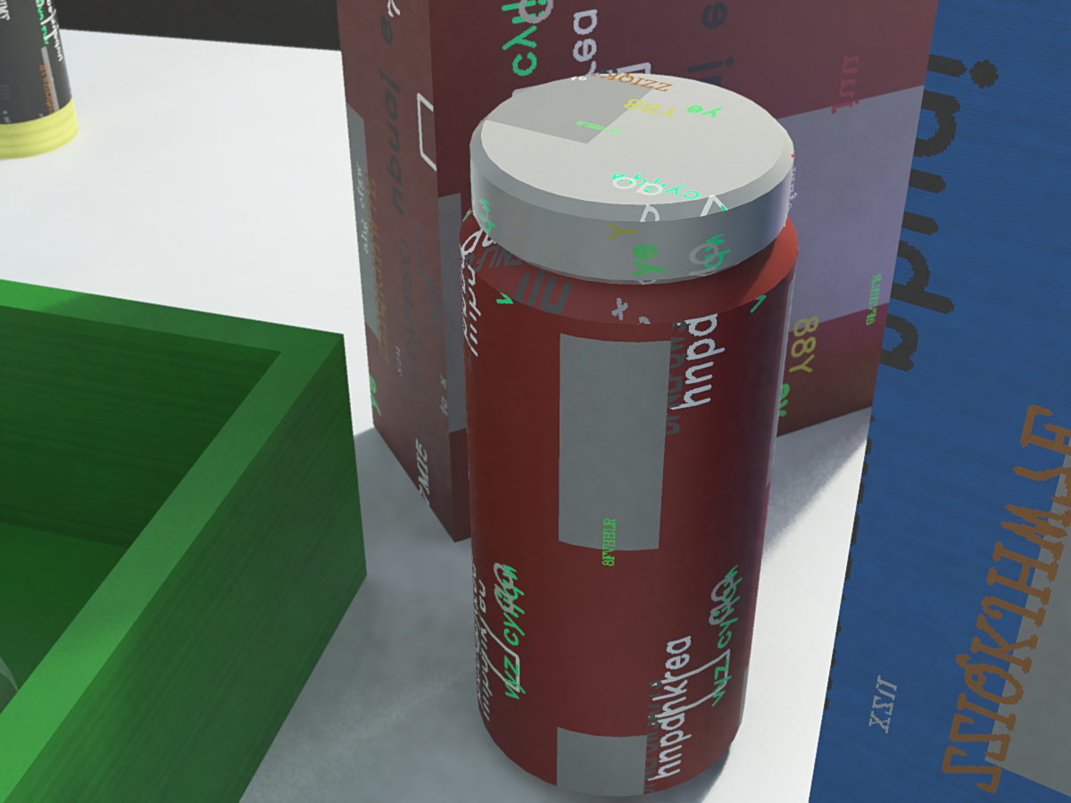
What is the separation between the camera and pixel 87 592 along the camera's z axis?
369mm

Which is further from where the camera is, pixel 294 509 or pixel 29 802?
pixel 294 509

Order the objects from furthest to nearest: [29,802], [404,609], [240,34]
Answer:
[240,34], [404,609], [29,802]

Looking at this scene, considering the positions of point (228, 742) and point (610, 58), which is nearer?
point (228, 742)

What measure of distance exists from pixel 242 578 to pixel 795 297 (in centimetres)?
17.6

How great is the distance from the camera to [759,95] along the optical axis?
354 millimetres

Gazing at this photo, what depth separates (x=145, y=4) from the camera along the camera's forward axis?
2.703 ft

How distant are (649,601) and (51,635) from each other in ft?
0.531

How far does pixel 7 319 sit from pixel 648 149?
17.7 cm

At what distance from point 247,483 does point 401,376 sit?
10.0cm

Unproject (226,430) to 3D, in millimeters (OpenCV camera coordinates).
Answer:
(-65, 6, 305)

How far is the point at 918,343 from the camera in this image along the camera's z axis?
8.39 inches

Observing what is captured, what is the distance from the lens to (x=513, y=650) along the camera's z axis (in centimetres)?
30.0

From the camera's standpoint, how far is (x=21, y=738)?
23.7cm

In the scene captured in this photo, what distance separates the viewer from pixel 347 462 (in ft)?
1.152

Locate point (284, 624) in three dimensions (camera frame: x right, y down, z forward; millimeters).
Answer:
(-57, 50, 328)

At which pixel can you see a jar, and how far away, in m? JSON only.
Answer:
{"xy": [622, 418], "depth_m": 0.254}

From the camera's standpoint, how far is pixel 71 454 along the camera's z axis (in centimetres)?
36.8
